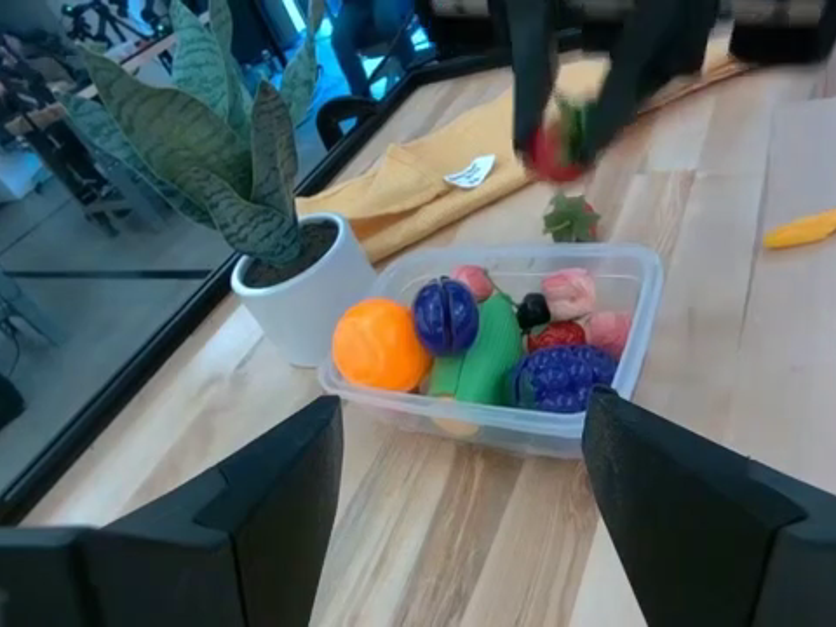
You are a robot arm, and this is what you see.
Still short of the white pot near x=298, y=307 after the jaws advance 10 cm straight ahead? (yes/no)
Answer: Yes.
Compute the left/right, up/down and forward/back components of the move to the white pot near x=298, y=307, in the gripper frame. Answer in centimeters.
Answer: 8.4 cm to the left; 6.7 cm down; 26.4 cm forward.
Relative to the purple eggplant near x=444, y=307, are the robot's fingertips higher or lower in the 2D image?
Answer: Lower.
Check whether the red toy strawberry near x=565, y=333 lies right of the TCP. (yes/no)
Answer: Yes.
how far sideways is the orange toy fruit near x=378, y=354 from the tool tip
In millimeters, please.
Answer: 25 mm to the left.
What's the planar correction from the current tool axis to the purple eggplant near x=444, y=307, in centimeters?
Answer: 0.8 cm to the right; 3.4 cm down.
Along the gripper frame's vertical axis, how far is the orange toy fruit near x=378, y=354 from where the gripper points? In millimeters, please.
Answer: 63 mm down.
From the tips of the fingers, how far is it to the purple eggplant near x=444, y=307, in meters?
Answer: Around 0.172 m.
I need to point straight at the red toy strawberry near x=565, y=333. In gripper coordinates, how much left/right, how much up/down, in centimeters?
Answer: 7.3 cm to the right; 5.4 cm down.
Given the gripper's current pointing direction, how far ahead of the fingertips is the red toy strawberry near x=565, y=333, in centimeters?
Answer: Around 18.3 cm.
